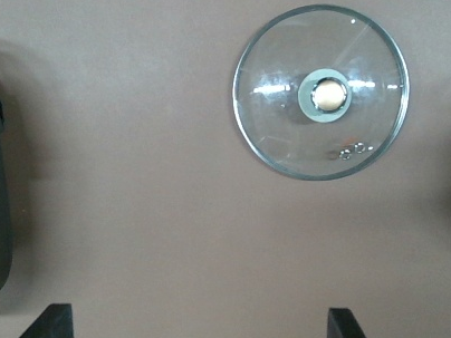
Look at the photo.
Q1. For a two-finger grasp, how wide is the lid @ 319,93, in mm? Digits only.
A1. 241

